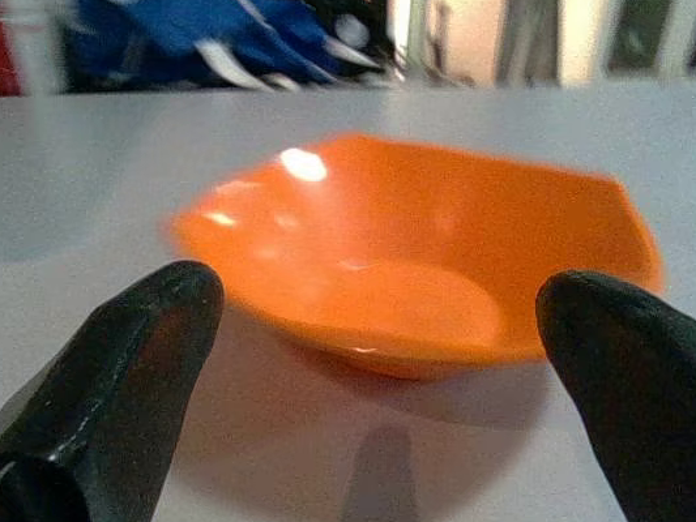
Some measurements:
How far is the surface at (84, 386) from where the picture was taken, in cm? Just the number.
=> 6.3
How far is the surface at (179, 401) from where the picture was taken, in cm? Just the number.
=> 8.5
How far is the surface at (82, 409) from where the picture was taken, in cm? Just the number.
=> 6.1
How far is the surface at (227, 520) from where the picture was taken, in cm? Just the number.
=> 15.9
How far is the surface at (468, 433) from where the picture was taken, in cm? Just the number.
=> 18.3
